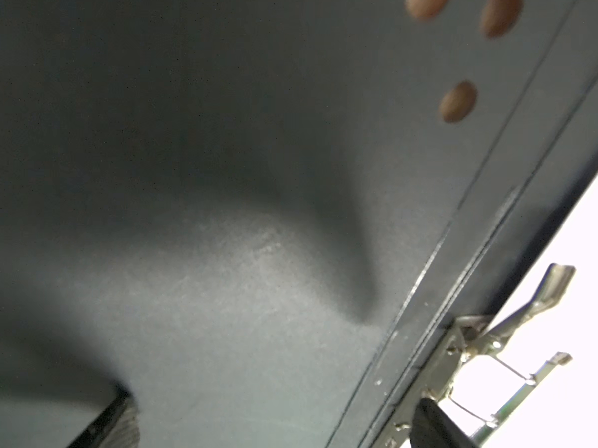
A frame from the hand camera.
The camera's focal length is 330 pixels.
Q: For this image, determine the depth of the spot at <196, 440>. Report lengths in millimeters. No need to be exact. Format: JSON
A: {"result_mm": 109}
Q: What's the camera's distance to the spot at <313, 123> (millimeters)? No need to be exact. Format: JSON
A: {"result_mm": 61}
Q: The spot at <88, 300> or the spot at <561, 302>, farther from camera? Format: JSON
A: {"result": "spot at <561, 302>"}
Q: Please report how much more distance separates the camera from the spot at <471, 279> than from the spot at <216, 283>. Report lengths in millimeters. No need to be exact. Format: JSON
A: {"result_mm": 31}
